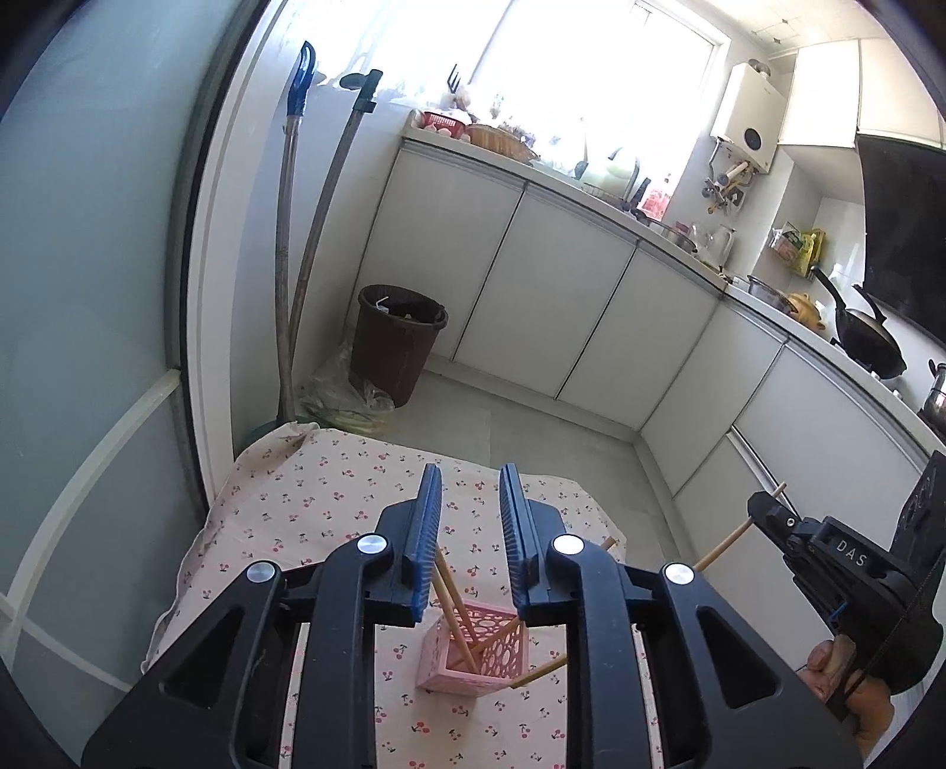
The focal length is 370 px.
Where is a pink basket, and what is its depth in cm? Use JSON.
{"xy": [504, 658], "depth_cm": 27.0}
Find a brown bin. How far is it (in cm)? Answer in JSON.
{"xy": [392, 345], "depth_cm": 93.5}
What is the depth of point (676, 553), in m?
0.950
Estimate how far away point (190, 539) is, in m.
0.321
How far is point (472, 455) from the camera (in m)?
1.039
